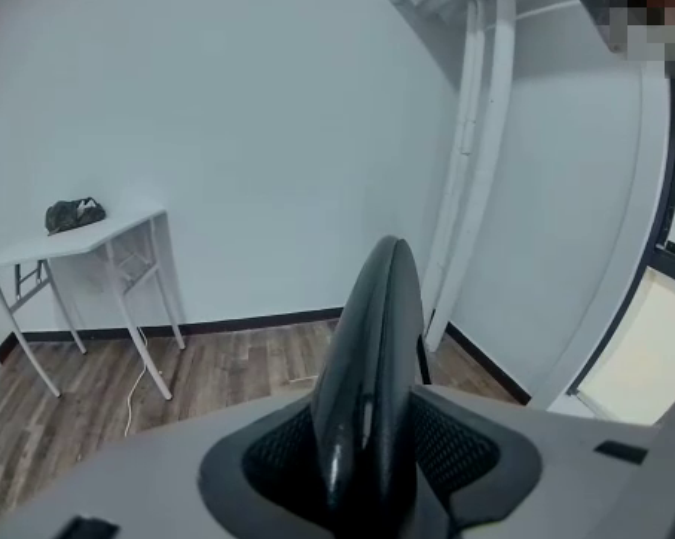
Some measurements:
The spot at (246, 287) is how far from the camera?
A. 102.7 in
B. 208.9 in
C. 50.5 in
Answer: C
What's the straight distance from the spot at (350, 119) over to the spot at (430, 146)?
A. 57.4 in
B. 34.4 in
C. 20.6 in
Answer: C
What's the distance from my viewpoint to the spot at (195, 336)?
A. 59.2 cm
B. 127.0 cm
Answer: B
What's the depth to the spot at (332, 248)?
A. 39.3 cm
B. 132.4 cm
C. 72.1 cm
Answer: B
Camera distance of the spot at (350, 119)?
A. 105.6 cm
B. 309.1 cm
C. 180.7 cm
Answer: A
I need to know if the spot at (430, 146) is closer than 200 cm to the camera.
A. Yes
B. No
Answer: A
